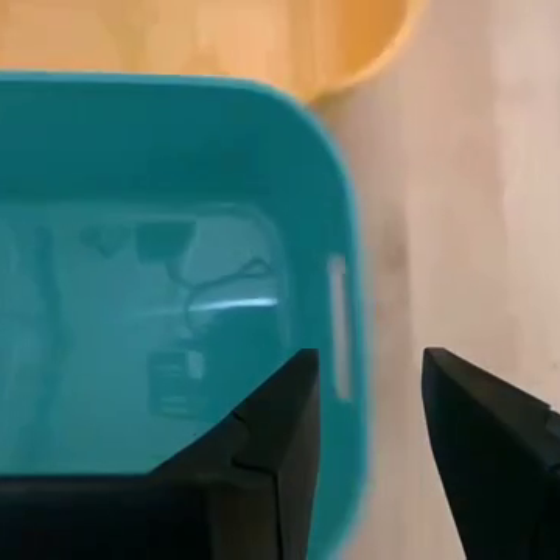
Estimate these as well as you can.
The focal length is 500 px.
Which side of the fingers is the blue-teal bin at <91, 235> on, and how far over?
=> 107 millimeters left, more or less.
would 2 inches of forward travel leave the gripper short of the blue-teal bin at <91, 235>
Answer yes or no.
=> Yes
